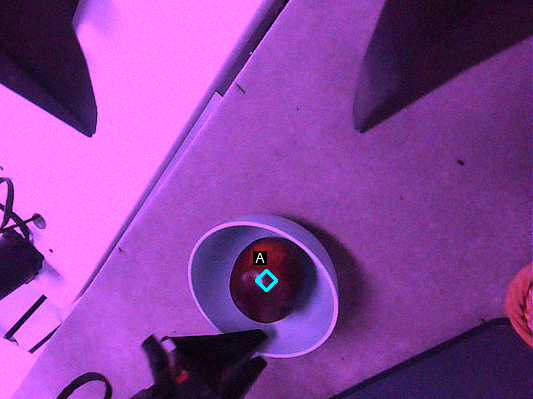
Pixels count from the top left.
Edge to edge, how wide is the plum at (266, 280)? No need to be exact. 52 mm
